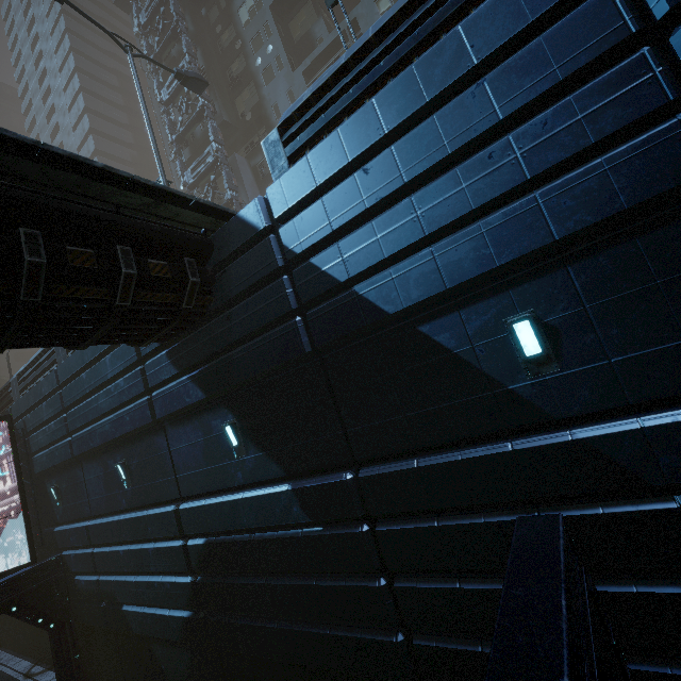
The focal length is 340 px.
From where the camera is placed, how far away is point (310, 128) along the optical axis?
22.9 ft

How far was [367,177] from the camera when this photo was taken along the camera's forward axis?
19.2ft

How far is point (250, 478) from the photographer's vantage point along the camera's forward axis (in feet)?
26.3

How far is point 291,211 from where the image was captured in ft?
22.4

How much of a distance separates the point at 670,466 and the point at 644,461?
24 centimetres

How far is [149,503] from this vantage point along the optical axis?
10.4m

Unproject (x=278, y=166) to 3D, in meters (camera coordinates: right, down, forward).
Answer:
(-1.36, -3.81, 7.46)

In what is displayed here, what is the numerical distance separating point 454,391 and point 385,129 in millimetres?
4445

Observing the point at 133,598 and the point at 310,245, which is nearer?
the point at 310,245

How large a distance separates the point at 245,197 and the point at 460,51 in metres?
23.0

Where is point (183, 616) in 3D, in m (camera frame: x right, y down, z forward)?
(-4.30, 7.56, 9.33)

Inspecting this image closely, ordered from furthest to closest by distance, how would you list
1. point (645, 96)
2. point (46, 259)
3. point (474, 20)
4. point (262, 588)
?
point (262, 588)
point (46, 259)
point (474, 20)
point (645, 96)

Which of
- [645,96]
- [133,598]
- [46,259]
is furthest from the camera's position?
[133,598]

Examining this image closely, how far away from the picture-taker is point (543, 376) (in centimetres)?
478

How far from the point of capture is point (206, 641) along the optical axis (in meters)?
8.88

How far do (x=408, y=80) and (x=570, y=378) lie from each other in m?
5.14

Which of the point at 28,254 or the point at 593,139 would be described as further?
the point at 28,254

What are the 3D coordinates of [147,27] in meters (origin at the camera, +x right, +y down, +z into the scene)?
(-16.71, -27.12, 29.47)

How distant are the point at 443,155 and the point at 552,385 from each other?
373 cm

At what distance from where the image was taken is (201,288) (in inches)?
310

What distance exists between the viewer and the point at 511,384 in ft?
16.4

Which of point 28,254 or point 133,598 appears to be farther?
point 133,598

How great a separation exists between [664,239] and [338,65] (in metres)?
6.36
